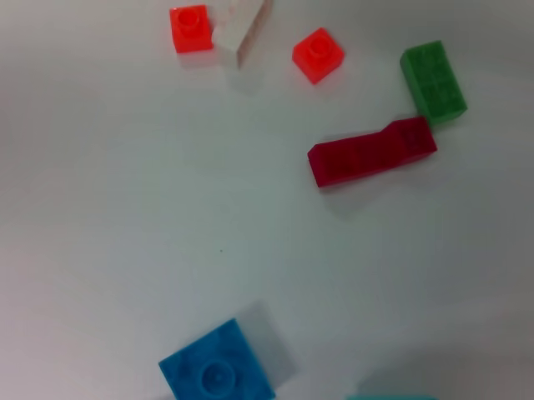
> Sorting the green block @ (432, 83) and the dark red block @ (344, 160) by pixel x in descending order, which comes first, the dark red block @ (344, 160) or the green block @ (432, 83)?
A: the dark red block B: the green block
B
> Suppose the dark red block @ (344, 160) gets packed so it sits right over the blue block @ (218, 367). In the photo, does the dark red block @ (344, 160) move right or left?
A: right B: left
B
> To move the green block @ (432, 83) away from the middle of the image, do I slide it right or left?
A: left B: right
B
> If the picture were mirrored top-to-bottom, would the dark red block @ (344, 160) then sit nearer the bottom edge than the green block @ (432, 83)?
A: no B: yes
A
